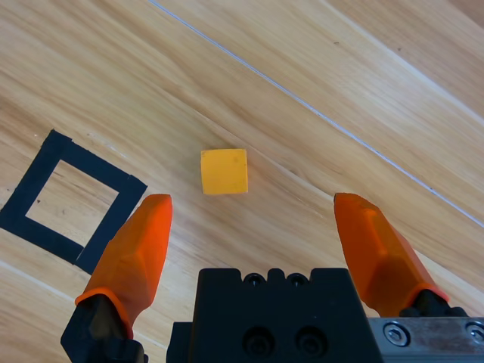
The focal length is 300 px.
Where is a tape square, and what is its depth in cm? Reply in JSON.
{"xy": [99, 160], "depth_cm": 28.2}
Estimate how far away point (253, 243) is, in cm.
30.3
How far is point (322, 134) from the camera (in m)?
0.307
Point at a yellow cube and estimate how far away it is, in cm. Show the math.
Pixel: (224, 171)
Edge pixels: (201, 172), (247, 170)
Size in the image = sqrt((247 - 201)^2 + (172 - 170)^2) = 46 px
Real size: about 4.0 cm
Depth = focal length * real size / size in the image = 300 * 4.0 / 46 = 26.1 cm
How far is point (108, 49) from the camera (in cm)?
27.9
